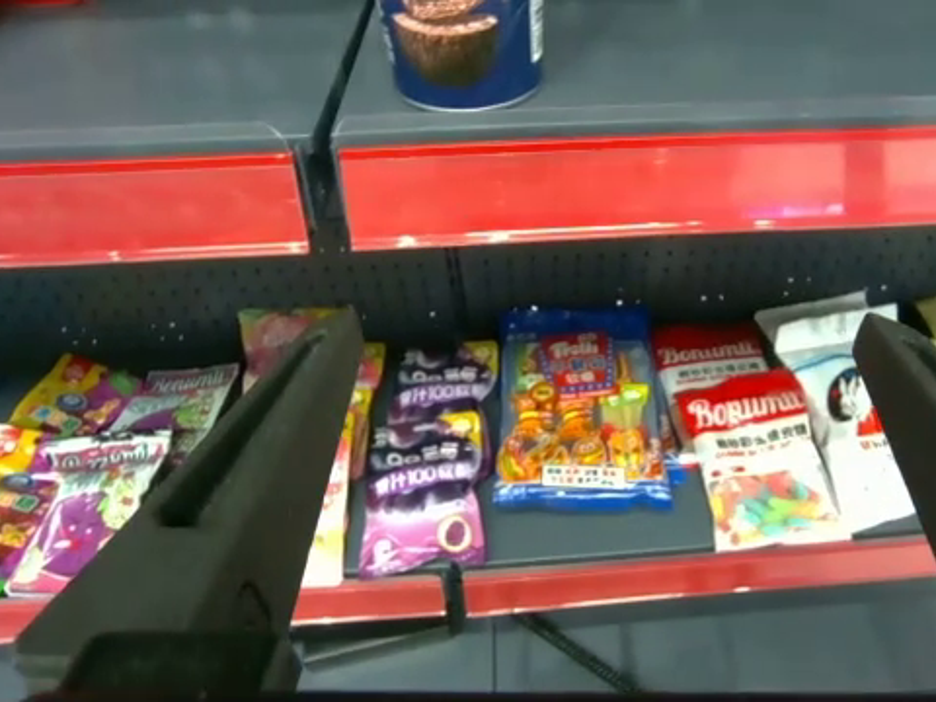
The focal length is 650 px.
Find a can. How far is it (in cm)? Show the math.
Position in the image: (463, 41)
Endpoints: (390, 55), (541, 55)
Apparent size = 541 - 390 = 151 px
Actual size ~ 6.0 cm
Depth = focal length * actual size / apparent size = 650 * 6.0 / 151 = 25.8 cm
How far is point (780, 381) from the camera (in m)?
0.63
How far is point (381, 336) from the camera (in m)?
0.72
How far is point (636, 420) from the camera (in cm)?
61.8
